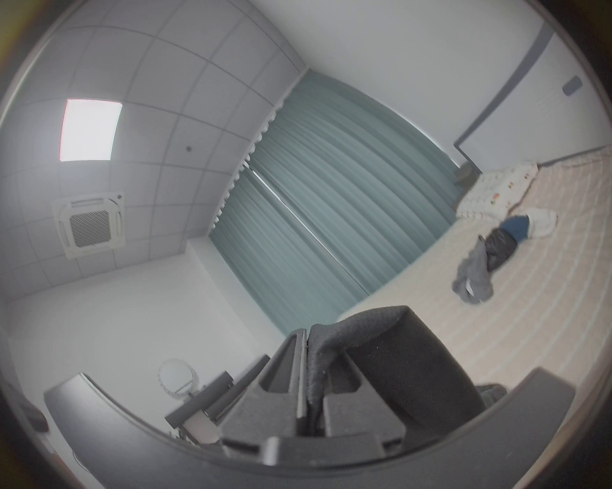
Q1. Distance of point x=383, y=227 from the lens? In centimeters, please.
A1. around 165.6 cm

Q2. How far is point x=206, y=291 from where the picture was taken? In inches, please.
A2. around 100.9 in

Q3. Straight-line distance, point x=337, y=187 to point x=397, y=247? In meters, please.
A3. around 0.938 m

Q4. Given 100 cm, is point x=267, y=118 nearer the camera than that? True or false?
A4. false

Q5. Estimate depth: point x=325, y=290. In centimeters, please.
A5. around 208.9 cm

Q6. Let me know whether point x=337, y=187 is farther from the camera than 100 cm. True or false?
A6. true

